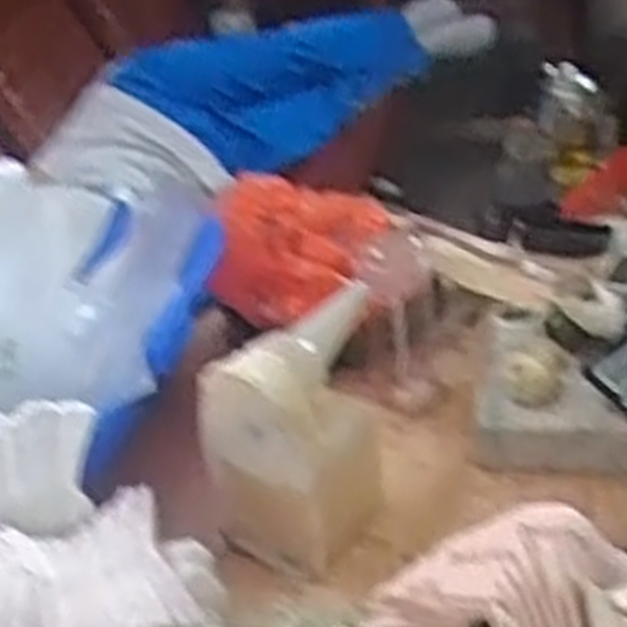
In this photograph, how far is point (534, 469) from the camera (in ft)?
3.621

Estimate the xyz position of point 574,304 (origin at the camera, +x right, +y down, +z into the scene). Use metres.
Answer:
(0.262, -0.009, 1.181)

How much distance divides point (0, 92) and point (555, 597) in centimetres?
172.9

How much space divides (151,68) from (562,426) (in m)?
1.459

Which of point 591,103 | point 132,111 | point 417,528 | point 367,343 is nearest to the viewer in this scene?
point 417,528

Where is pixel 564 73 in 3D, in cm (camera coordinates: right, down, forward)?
(42.0, -40.2, 198.4)

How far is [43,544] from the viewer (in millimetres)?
899

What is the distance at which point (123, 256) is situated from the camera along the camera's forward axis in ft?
3.407

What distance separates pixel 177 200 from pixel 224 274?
0.182 meters

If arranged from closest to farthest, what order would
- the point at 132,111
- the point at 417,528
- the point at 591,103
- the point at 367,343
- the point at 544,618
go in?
1. the point at 544,618
2. the point at 417,528
3. the point at 367,343
4. the point at 591,103
5. the point at 132,111

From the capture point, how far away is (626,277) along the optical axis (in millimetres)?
1217

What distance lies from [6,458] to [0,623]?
0.139 meters

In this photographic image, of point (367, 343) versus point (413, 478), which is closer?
point (413, 478)

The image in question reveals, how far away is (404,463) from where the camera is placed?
1165mm

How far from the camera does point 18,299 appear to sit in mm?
992

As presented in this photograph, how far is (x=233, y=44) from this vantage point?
7.914 ft

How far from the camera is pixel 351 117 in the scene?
2625mm

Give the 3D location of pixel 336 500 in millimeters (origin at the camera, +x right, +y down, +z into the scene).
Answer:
(20, 162, 1028)

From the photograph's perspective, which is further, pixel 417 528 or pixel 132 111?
pixel 132 111

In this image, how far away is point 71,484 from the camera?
953 millimetres

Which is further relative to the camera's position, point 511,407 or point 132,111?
point 132,111

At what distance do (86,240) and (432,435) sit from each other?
0.399m

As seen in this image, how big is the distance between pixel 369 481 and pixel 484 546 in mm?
254
